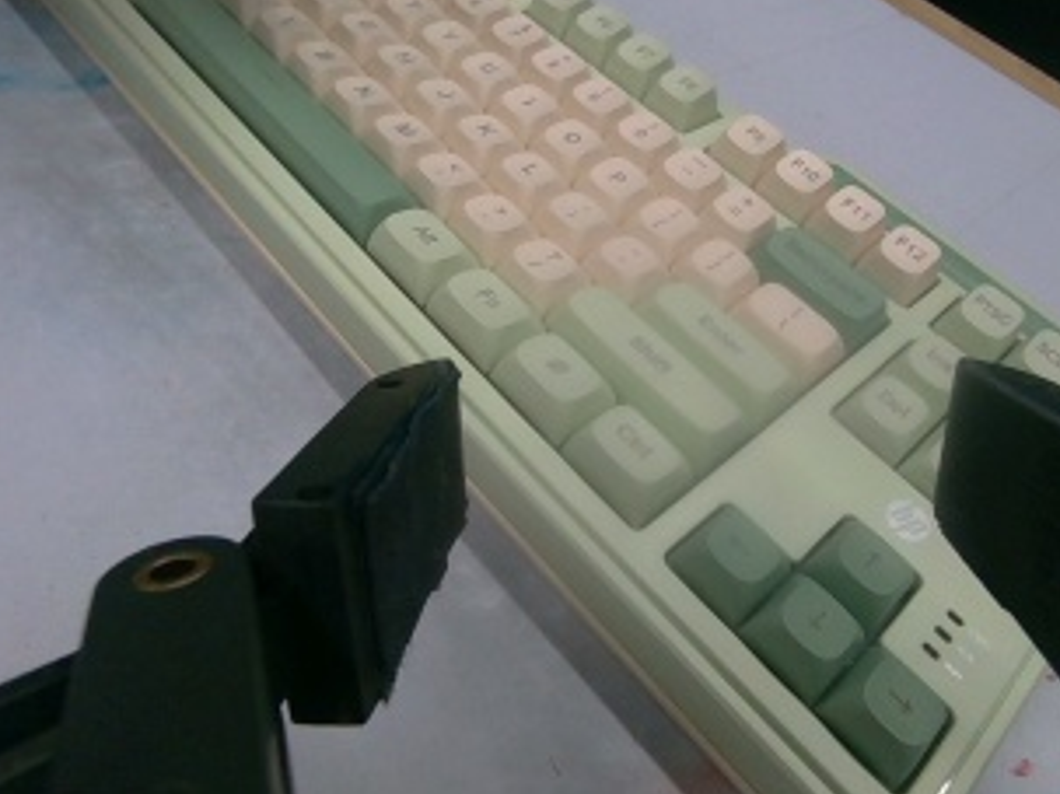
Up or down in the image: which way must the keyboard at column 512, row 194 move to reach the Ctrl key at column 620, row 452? down
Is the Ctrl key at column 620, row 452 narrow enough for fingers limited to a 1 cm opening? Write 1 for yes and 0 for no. 0
